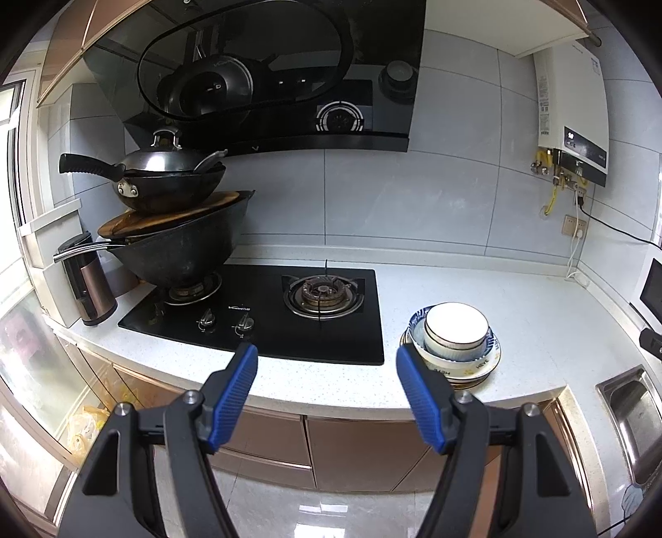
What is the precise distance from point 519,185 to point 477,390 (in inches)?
26.59

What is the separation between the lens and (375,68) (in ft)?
1.36

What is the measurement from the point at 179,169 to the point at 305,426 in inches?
22.12

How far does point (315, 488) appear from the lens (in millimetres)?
711

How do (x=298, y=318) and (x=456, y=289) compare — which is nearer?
(x=298, y=318)

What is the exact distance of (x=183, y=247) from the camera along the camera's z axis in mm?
449

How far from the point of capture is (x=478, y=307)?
1.870 feet

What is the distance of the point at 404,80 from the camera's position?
428 mm

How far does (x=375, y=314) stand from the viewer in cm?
55.9

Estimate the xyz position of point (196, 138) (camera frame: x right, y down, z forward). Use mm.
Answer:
(-388, -415, 590)

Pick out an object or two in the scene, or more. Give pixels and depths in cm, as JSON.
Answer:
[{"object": "hob", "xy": [264, 306], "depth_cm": 58.5}]

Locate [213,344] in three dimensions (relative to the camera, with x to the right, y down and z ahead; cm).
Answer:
(-23.3, 13.2, 46.9)

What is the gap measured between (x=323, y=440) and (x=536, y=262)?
0.93m

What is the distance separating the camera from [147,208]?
411 mm

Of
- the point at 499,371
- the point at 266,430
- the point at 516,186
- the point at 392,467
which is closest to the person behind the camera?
the point at 499,371

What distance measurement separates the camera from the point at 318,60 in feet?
1.30

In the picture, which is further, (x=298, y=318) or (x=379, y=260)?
(x=379, y=260)

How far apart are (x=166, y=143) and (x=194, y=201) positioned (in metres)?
0.19
